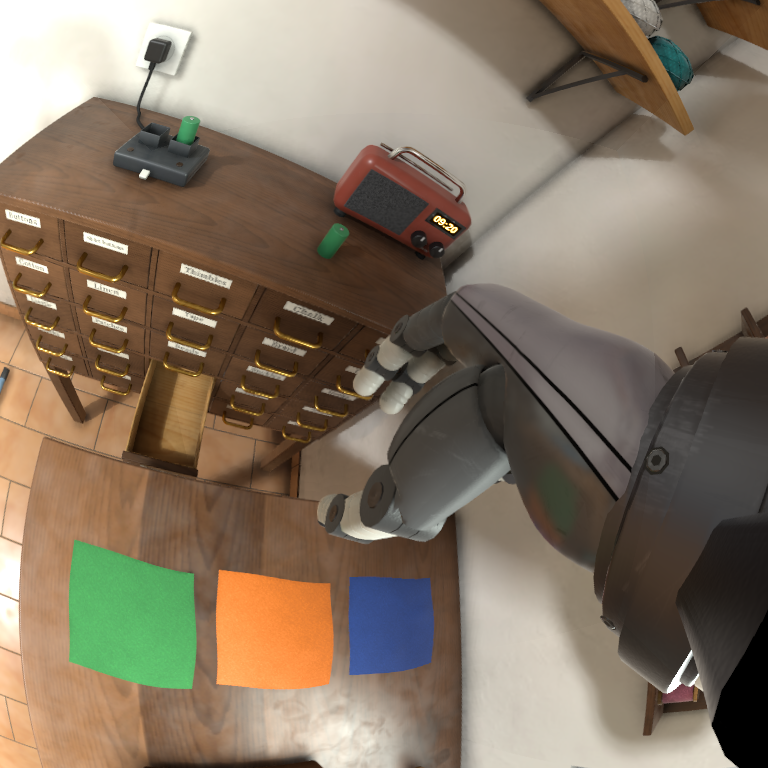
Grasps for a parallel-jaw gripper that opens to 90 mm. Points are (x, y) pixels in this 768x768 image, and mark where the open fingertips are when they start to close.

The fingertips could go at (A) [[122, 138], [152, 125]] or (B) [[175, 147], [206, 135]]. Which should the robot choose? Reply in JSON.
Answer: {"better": "B", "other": "misses"}

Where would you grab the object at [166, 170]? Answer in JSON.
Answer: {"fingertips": [[172, 129], [205, 138]]}

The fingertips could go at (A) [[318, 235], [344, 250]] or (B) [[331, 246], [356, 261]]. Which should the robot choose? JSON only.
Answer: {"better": "A", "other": "finger_hits_object"}

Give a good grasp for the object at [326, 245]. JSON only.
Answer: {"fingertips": [[316, 234], [344, 253]]}

